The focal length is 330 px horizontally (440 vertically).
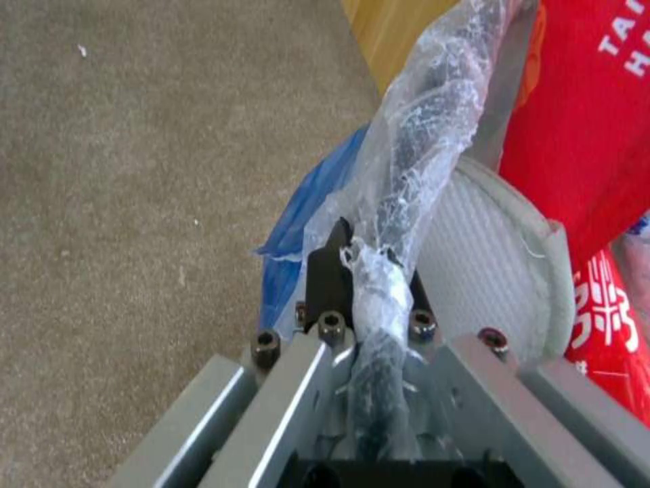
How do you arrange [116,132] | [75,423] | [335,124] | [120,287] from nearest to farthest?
[75,423]
[120,287]
[116,132]
[335,124]

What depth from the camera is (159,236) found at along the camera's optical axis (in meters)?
0.385

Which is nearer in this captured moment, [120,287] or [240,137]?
[120,287]

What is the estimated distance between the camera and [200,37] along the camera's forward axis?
51.9 cm

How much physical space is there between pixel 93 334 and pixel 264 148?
0.277 metres

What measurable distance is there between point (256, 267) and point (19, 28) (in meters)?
0.381

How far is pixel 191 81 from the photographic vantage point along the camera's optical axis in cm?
48.3

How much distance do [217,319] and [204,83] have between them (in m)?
0.276

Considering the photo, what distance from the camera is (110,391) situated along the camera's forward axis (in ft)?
1.032

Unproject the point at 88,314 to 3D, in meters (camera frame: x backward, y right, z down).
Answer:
(-0.331, -0.239, 0.052)

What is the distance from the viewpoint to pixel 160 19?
50.3cm

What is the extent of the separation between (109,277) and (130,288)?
23 millimetres

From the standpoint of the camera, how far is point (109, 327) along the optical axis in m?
0.333

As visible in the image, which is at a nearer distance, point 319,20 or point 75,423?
point 75,423

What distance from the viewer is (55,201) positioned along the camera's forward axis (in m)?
0.358

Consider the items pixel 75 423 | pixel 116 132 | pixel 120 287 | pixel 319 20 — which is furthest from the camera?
pixel 319 20

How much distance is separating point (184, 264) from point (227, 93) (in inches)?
8.77

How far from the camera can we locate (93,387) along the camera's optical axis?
31.1cm

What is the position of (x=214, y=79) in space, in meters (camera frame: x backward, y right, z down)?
(-0.499, -0.166, -0.191)

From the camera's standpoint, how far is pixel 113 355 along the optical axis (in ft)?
1.071

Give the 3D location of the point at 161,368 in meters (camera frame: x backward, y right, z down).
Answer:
(-0.338, -0.167, 0.094)

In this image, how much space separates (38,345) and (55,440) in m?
0.070

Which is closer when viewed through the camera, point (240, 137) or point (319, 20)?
point (240, 137)
